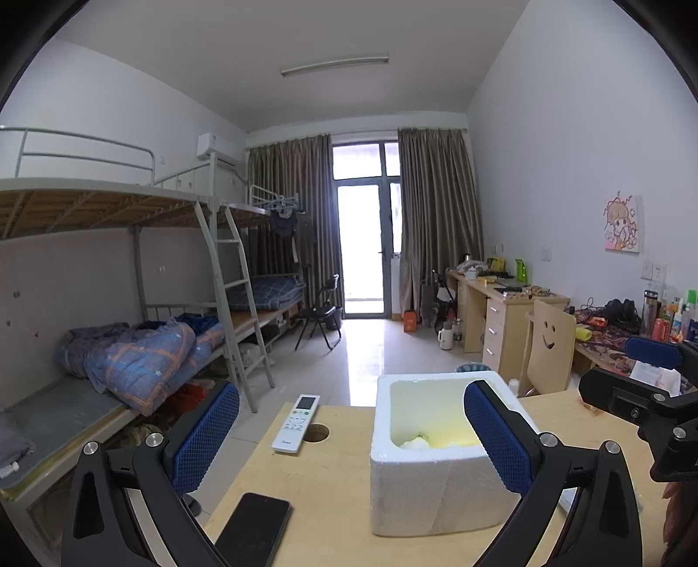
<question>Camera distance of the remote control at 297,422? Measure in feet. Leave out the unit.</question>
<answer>1.6</answer>
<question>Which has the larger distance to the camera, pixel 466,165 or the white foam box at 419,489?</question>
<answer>pixel 466,165</answer>
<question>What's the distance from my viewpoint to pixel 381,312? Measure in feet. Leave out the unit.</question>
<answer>12.7</answer>
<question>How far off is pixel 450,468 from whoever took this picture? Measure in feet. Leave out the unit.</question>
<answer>0.7</answer>
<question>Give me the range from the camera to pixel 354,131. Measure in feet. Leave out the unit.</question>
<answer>10.9</answer>
